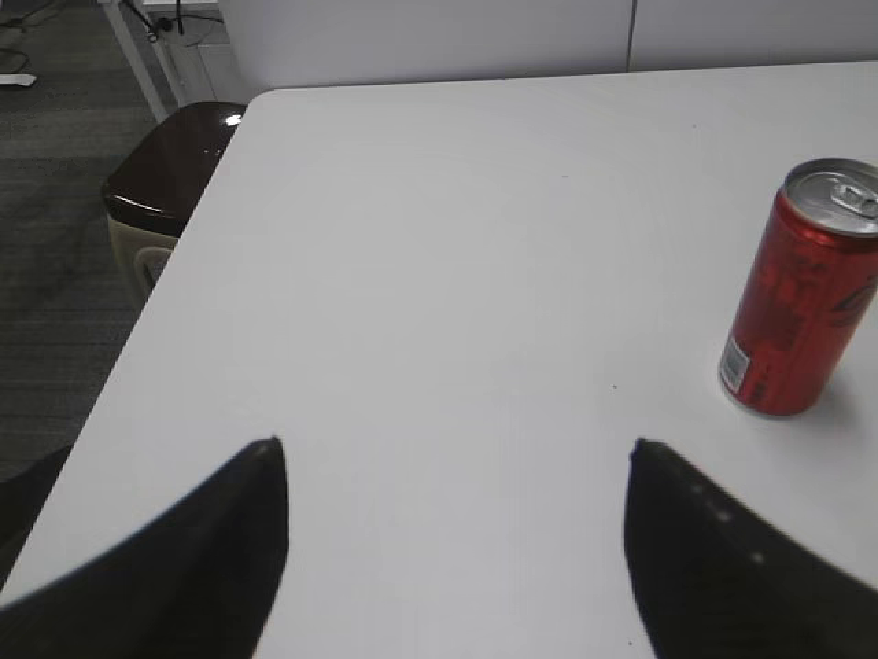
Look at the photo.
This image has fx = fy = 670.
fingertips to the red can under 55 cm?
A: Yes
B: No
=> A
